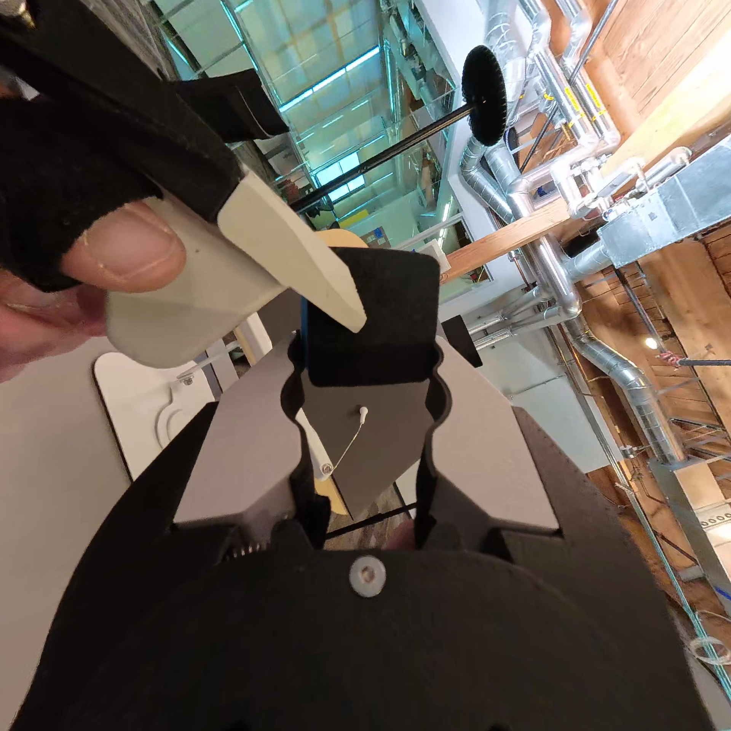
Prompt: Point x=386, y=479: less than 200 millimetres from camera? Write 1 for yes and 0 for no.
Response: 0

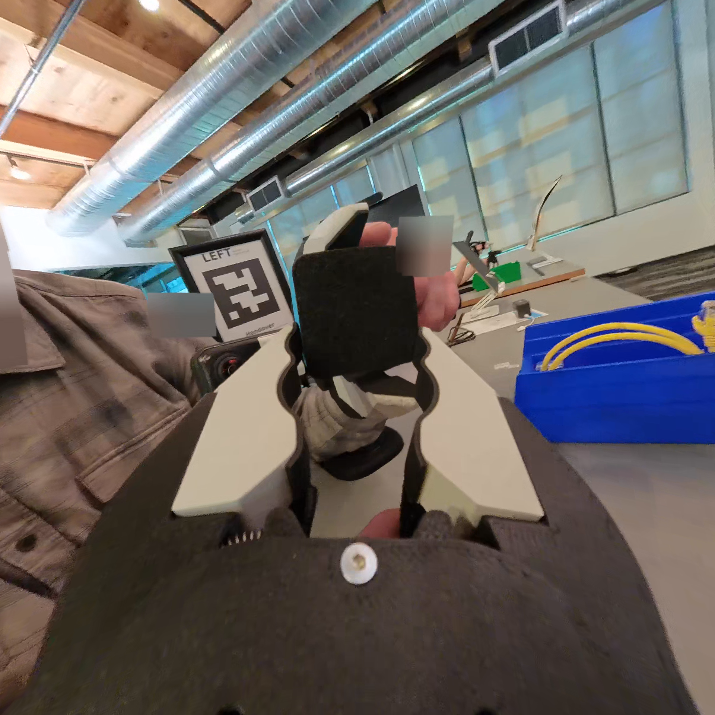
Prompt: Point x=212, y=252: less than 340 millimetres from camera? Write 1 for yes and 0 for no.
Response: 0

